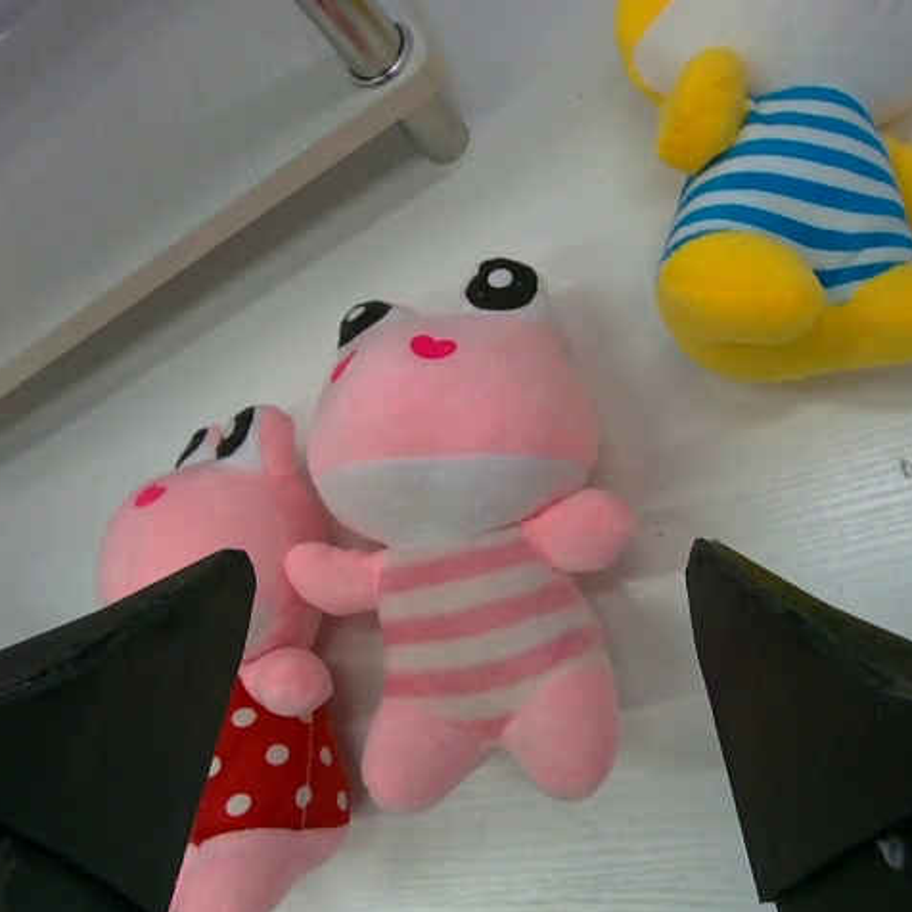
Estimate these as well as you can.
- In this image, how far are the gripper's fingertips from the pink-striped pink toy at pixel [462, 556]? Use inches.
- 4.3in
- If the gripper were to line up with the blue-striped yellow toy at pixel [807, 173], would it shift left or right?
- Right
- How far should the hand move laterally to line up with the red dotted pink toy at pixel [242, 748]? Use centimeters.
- 8.8cm left
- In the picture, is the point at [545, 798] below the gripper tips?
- Yes
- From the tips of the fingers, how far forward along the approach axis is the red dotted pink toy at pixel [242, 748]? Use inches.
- 0.7in
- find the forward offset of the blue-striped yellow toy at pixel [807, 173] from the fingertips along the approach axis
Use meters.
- 0.137m
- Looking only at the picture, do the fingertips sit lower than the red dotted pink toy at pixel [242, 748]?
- No
